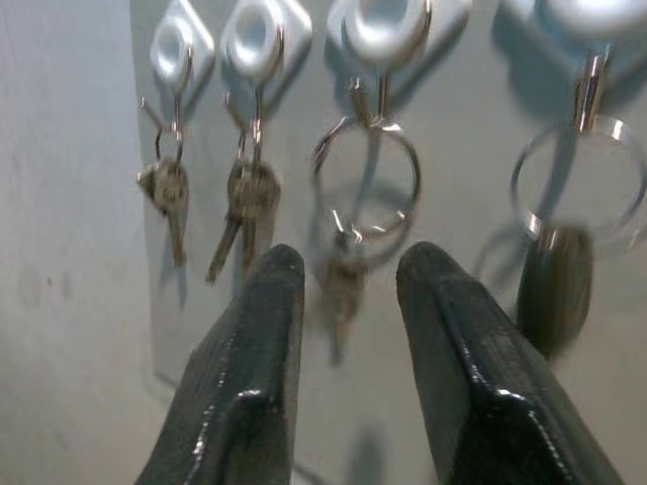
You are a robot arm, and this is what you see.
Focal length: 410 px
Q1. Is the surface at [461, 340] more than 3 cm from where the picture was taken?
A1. Yes.

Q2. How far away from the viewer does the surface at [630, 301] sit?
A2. 11.1 cm.

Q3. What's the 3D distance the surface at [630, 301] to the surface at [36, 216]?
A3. 45.6 cm.

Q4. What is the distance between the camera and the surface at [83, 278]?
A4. 35.9 cm.

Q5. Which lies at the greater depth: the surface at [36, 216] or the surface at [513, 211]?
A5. The surface at [36, 216].

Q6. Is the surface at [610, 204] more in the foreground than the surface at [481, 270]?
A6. Yes.

